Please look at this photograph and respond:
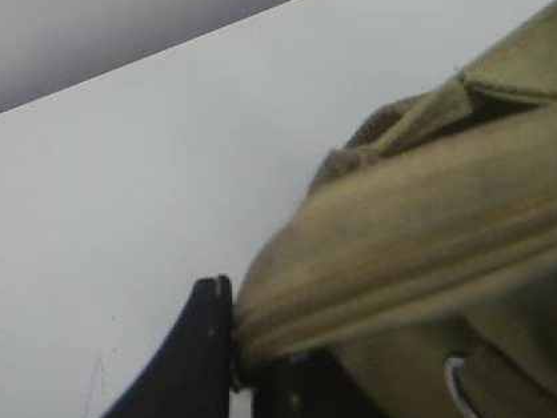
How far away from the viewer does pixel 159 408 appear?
0.08 meters

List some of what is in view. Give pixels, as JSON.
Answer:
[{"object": "zipper tape", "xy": [389, 258]}]

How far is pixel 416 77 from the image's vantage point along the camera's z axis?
0.46 metres

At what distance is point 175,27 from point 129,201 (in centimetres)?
20.4

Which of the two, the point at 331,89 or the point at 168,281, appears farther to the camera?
the point at 331,89

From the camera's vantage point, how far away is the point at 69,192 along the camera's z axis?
0.38 m

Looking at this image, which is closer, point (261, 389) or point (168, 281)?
point (261, 389)

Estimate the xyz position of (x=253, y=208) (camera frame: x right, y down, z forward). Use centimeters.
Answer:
(-1.4, 0.0, 37.8)

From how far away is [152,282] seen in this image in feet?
1.12

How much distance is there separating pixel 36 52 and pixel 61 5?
0.04 metres

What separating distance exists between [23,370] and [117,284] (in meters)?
0.06

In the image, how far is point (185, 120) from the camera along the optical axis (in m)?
0.42

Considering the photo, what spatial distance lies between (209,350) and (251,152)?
0.32 meters

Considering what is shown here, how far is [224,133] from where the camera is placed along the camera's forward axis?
1.370 ft

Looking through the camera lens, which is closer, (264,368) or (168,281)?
(264,368)

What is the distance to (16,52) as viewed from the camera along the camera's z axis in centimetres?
45.2

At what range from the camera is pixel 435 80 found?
18.10 inches

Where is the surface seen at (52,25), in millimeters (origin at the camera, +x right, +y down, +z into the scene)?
(-163, -132, 455)
